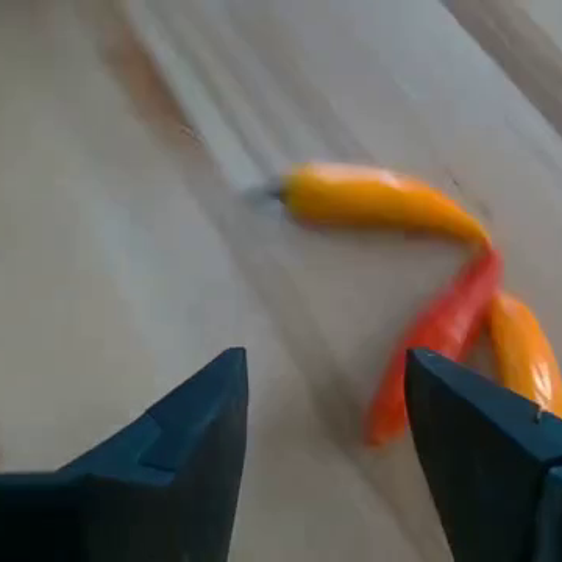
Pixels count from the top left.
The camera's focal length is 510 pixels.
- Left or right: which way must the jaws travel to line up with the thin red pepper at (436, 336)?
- Right.
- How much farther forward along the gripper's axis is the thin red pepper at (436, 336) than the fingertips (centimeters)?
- 1.6 cm.
